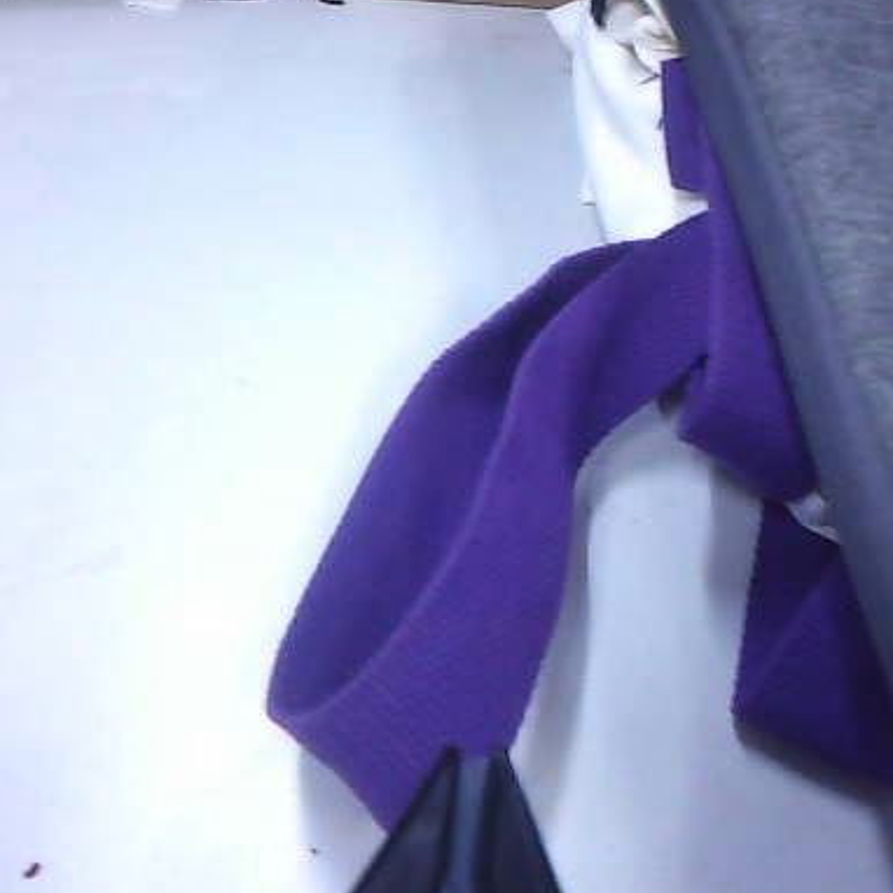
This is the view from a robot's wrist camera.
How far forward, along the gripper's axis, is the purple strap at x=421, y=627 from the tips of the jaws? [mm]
Approx. 78 millimetres
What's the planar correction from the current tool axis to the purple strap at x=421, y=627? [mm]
Left: 20 millimetres, then down: 63 millimetres
